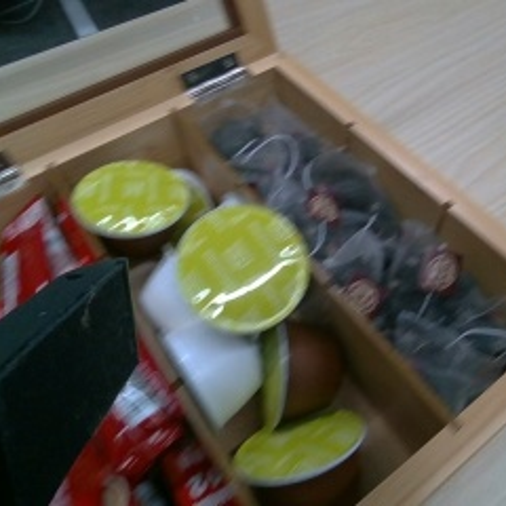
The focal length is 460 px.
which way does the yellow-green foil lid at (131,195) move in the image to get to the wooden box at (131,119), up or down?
up
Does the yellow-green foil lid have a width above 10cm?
no
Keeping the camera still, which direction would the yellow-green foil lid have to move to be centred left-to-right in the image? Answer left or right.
right
